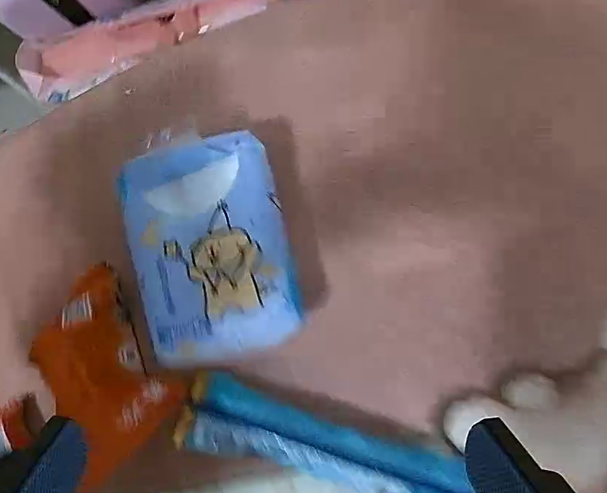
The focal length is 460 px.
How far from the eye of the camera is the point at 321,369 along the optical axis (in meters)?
0.218

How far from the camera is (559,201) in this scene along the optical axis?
0.208 metres

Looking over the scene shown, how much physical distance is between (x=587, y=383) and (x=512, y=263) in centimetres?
7.7

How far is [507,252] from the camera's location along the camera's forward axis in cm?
21.1

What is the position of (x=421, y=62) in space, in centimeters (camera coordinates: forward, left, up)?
(22.5, -6.3, 9.8)

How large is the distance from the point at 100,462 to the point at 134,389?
0.046 meters

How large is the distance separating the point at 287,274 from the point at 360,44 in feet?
0.430

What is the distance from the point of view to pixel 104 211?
0.244 meters

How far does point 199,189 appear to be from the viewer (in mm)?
204

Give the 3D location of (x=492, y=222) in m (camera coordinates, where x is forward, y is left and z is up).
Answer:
(0.213, -0.093, 0.013)

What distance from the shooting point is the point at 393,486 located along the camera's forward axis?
196 millimetres

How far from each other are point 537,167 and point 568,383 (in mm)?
111

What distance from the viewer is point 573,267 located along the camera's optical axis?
204 millimetres

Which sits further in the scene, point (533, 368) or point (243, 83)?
point (243, 83)

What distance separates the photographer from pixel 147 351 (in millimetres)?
231

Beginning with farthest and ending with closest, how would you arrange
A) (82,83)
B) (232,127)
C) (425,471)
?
(82,83) > (232,127) > (425,471)

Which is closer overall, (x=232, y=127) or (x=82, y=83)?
(x=232, y=127)
